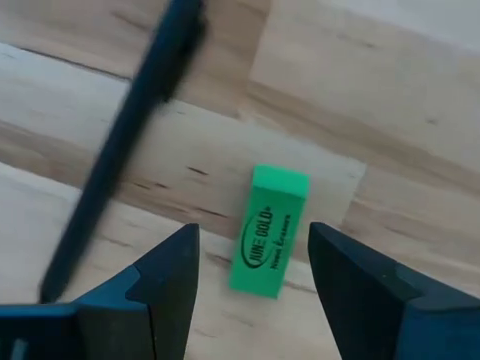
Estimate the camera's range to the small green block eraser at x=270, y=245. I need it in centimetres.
Depth: 11.7 centimetres.
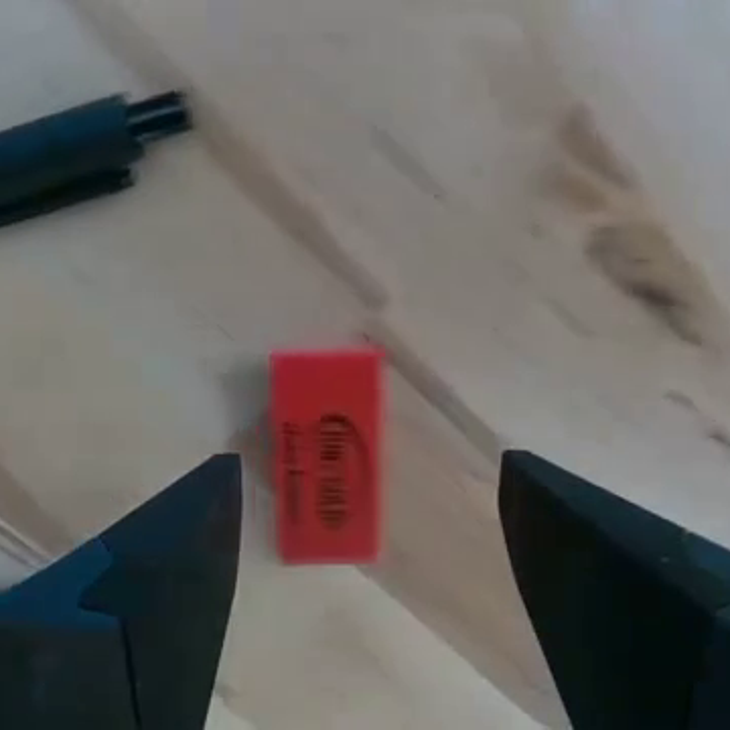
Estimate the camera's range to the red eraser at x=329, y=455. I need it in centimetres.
Depth: 12.4 centimetres.
